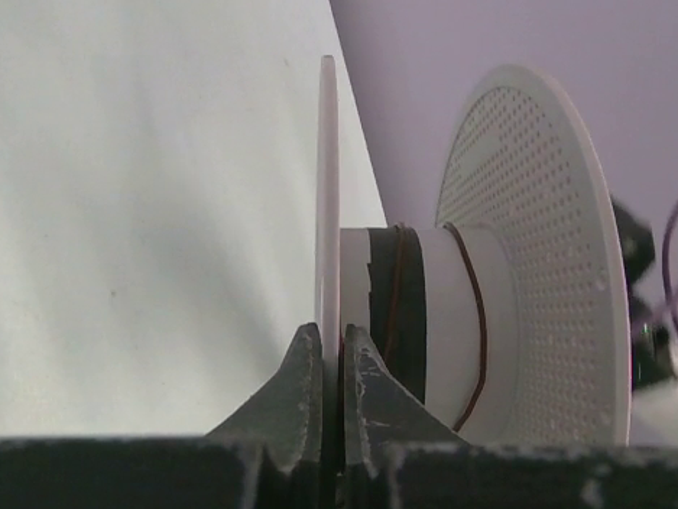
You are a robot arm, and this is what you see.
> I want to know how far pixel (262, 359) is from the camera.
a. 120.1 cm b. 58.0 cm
b
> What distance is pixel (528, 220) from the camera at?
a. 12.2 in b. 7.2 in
b
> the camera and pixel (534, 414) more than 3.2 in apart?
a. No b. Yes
b
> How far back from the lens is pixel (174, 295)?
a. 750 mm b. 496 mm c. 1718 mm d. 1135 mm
b
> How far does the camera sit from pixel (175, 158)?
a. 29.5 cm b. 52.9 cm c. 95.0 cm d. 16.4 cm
b
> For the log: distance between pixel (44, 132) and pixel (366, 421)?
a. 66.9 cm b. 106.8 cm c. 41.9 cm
c
